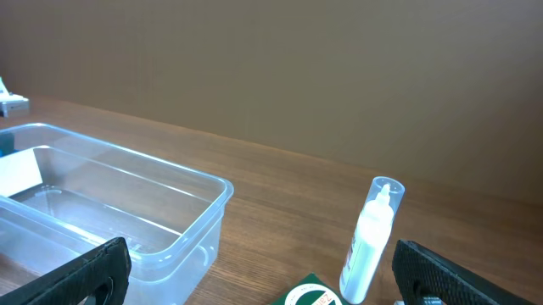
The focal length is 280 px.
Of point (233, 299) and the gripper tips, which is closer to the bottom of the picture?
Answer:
Point (233, 299).
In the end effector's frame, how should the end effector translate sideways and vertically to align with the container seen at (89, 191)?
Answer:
Left by 10.4 inches / down by 5.8 inches.
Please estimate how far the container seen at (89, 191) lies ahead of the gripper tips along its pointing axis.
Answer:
Roughly 10.4 inches.
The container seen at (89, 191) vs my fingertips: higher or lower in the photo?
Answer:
Higher.
